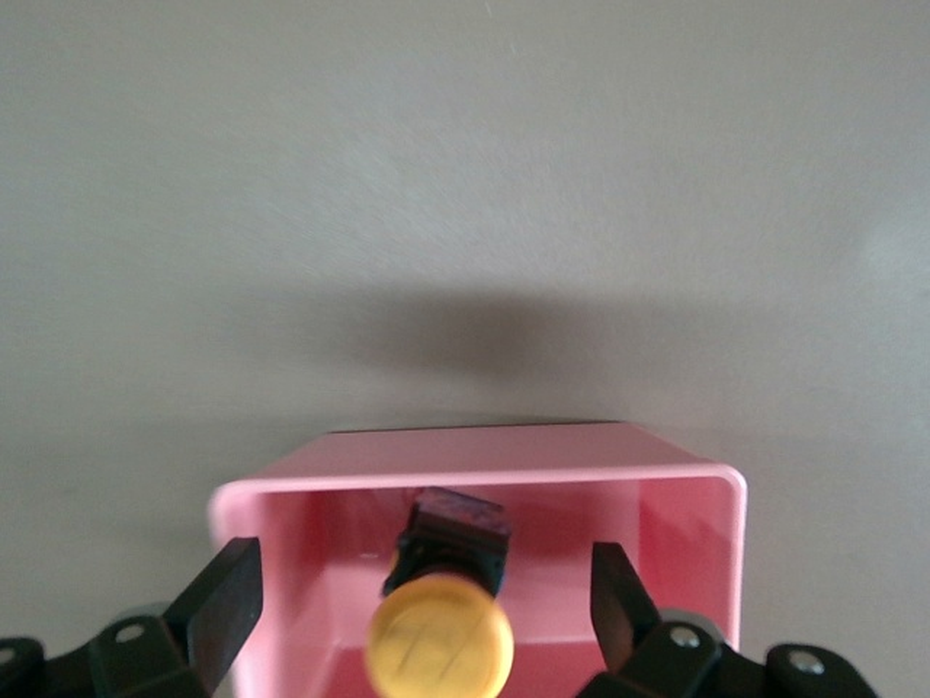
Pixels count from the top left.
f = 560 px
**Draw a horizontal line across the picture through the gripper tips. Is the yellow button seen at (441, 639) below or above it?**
In the picture, the yellow button seen at (441, 639) is below the gripper tips.

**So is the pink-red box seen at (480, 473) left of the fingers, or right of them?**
Right, as far as I can tell.

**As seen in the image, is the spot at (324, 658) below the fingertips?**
Yes.

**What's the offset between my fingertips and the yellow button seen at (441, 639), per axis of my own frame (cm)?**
0.3 cm to the right, 1.3 cm down and 2.0 cm back in the gripper frame.

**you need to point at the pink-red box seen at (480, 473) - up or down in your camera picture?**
The answer is up.

